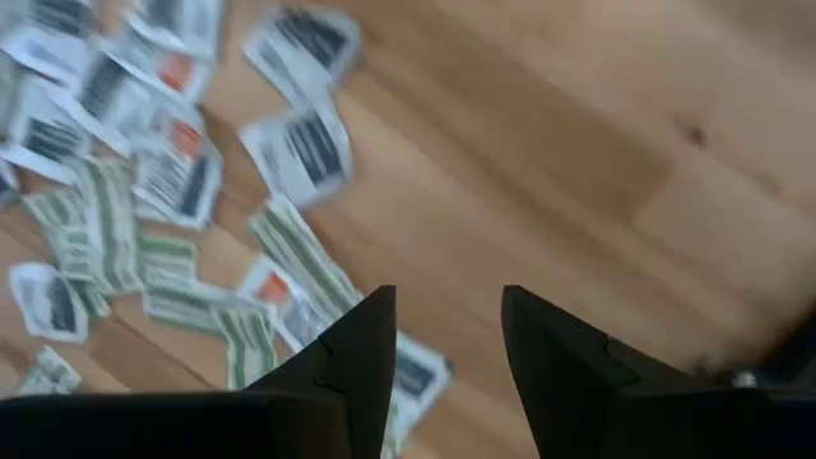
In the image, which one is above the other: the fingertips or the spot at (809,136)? the spot at (809,136)
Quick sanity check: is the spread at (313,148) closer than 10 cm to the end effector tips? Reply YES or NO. NO
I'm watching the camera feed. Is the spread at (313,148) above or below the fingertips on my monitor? above
